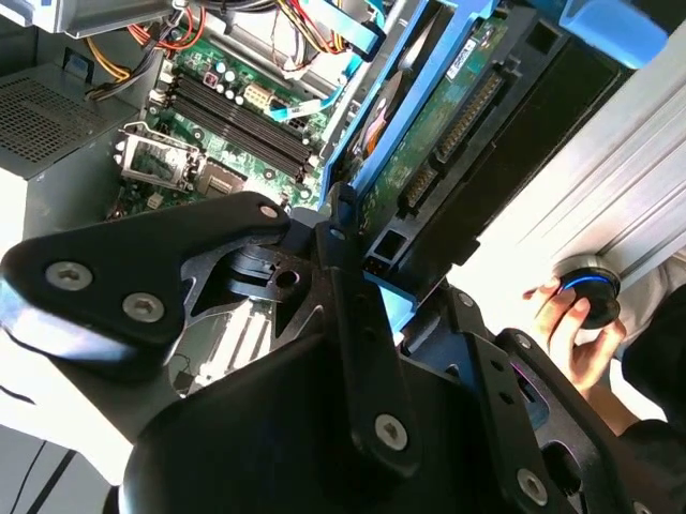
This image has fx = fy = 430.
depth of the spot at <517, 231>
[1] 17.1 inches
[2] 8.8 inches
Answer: [1]
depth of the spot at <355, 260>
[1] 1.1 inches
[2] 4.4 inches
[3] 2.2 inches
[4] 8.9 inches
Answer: [2]
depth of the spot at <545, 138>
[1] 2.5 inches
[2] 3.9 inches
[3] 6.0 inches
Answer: [2]
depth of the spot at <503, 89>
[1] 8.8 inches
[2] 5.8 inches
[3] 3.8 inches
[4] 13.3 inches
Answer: [3]
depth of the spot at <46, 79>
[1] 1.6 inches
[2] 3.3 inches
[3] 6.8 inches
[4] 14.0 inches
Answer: [4]
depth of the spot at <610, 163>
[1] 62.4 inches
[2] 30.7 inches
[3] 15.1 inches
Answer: [3]
